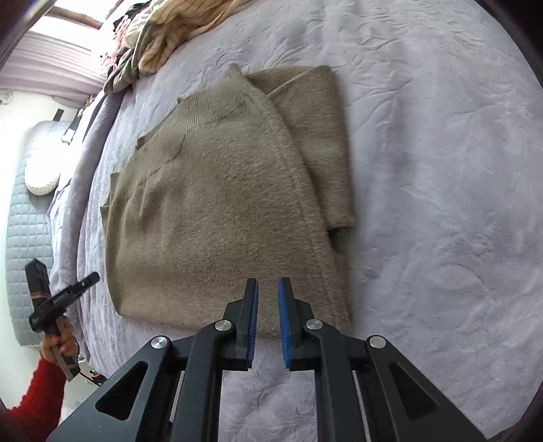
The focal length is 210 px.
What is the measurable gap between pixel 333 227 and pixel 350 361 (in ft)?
0.30

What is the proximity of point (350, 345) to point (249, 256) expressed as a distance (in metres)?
0.11

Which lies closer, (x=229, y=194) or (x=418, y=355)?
(x=418, y=355)

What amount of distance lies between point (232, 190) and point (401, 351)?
0.615ft

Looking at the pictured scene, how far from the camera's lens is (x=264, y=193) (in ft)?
0.55

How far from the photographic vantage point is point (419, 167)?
0.363ft

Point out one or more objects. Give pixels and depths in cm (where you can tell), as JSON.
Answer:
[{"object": "sweater", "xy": [217, 204], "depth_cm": 19.1}, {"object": "grey quilted headboard", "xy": [27, 238]}]

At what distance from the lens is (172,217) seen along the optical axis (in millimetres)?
216

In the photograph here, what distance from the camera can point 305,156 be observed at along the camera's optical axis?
0.497 ft

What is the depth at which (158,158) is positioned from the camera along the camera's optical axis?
243mm

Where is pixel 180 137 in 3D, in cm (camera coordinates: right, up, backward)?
(-10.0, 11.1, -21.3)

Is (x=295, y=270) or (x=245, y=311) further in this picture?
(x=295, y=270)

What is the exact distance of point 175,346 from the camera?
7.0 cm

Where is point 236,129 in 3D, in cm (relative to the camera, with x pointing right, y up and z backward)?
(-2.9, 9.8, -18.1)

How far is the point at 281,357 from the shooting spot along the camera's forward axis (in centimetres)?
14.8

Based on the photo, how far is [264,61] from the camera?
0.588ft

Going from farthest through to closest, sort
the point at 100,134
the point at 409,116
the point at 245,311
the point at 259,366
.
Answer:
the point at 100,134 > the point at 259,366 > the point at 409,116 > the point at 245,311

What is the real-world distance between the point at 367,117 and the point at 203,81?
8.71 inches
